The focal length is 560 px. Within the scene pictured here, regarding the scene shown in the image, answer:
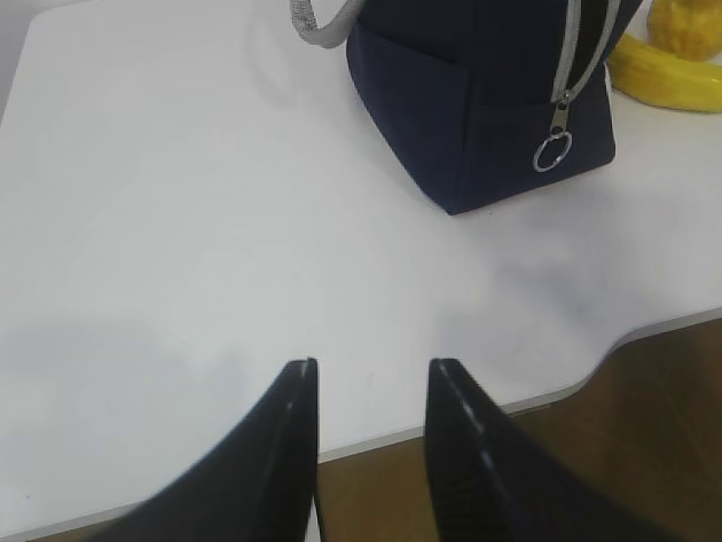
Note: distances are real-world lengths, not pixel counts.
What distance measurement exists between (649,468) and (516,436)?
117.0cm

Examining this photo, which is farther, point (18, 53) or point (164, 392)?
point (18, 53)

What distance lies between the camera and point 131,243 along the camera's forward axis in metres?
0.438

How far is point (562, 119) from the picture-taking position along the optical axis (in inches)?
14.37

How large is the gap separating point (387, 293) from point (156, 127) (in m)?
0.285

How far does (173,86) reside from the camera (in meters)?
0.552

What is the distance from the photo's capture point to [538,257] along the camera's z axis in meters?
0.391

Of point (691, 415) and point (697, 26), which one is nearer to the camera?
point (697, 26)

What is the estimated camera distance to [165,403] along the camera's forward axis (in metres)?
0.357

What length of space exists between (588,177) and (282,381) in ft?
1.251

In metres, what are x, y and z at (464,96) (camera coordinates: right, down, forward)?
(0.064, -0.107, 0.345)

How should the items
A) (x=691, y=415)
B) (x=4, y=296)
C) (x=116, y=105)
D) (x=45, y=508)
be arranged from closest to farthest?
1. (x=45, y=508)
2. (x=4, y=296)
3. (x=116, y=105)
4. (x=691, y=415)

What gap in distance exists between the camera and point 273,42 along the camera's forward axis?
57.9cm

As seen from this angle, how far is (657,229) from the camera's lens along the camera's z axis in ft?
1.289

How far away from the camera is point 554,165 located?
1.310ft

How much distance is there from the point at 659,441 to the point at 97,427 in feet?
3.523

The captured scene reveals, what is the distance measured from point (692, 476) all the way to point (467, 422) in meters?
1.195

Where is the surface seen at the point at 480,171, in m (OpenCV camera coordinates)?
(0.083, -0.069, 0.387)

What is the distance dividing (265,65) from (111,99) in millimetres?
152

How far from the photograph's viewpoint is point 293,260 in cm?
41.3

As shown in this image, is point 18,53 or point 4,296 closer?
point 4,296

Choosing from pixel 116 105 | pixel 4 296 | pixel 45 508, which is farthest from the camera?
pixel 116 105

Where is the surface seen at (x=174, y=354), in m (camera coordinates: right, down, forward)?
(-0.123, 0.055, 0.377)
